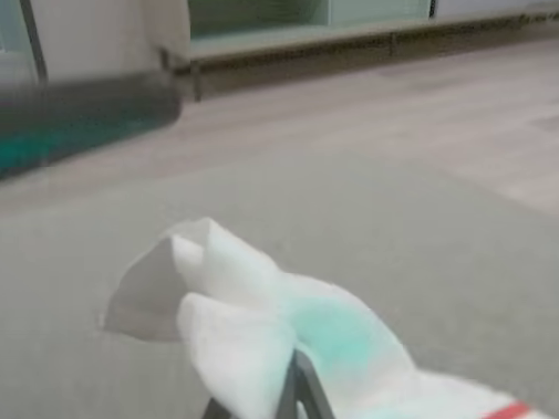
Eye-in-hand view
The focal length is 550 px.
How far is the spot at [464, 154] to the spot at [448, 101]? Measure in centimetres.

Around 47.6 cm, point to point.

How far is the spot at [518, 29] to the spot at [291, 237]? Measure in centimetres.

Around 309.4 cm, point to point.

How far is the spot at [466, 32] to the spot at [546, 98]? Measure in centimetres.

Around 112.7 cm, point to point.

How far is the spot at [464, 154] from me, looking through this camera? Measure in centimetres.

Estimated at 149.9 cm.

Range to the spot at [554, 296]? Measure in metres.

Its depth is about 0.282 m.

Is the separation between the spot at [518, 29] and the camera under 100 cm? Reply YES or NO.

NO

